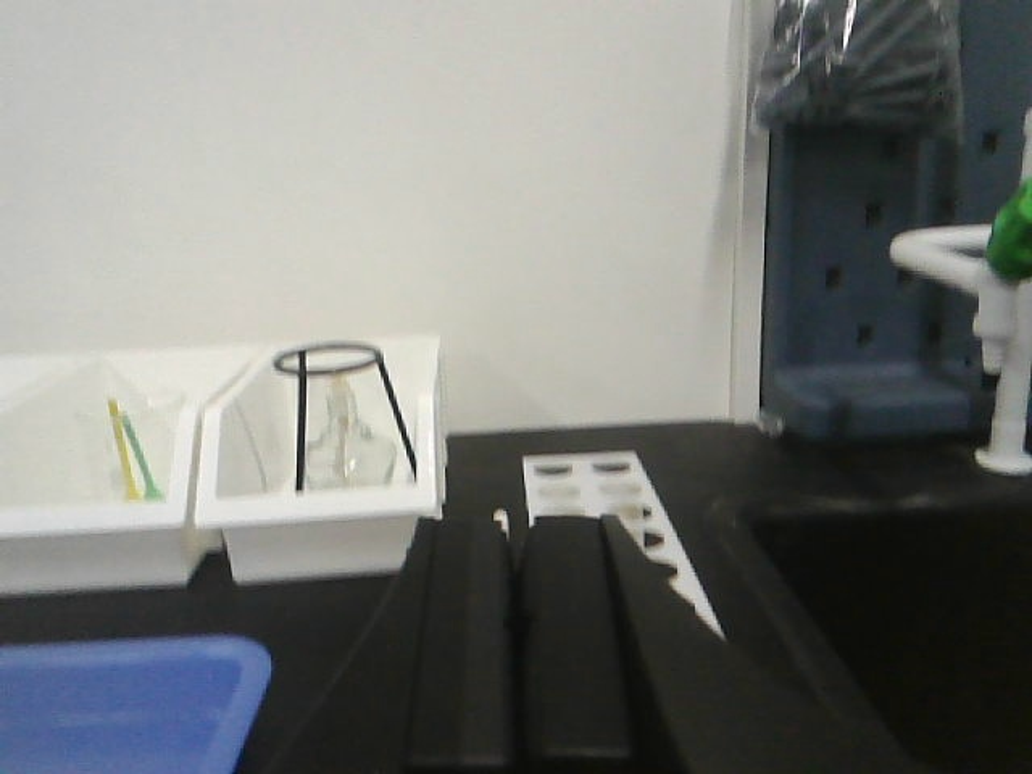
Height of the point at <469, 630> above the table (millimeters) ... 235
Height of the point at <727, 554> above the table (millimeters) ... 0
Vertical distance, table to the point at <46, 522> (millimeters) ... 62
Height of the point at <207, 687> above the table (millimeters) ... 18
